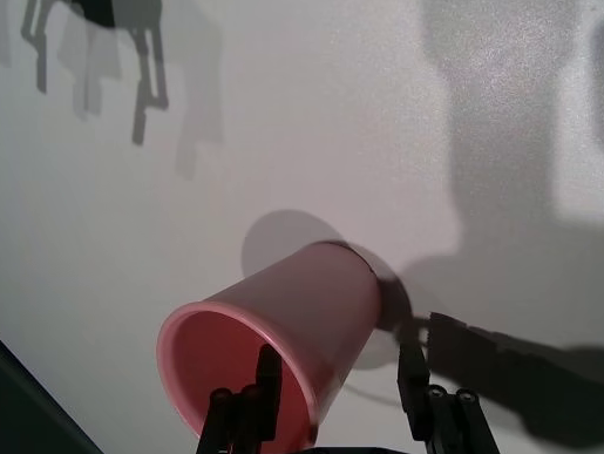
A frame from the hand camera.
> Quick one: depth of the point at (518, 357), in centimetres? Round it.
Close to 19 cm.
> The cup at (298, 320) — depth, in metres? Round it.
Somewhere near 0.15 m.
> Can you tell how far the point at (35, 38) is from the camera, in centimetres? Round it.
28 cm or so.
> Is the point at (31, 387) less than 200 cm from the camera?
yes
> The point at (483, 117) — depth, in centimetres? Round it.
It's about 17 cm away.
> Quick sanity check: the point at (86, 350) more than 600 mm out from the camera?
no
